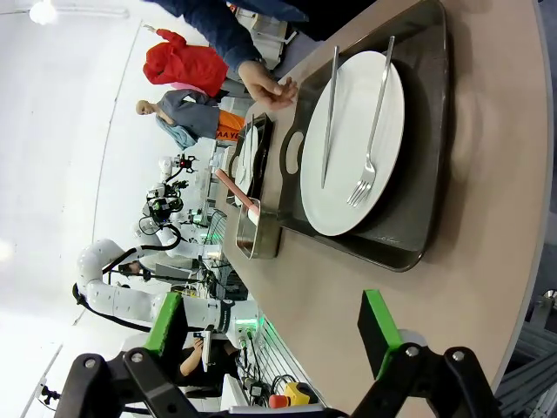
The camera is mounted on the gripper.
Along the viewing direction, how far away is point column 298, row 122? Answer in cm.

63.8

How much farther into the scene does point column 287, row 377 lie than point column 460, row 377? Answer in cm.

75.4

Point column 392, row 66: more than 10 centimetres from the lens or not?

yep

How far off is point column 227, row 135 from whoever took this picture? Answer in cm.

341.9

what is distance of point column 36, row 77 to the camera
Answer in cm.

331.7

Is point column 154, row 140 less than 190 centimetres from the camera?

nope

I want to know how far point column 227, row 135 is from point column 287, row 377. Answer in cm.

298.3

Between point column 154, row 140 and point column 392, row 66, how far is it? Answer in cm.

433.3

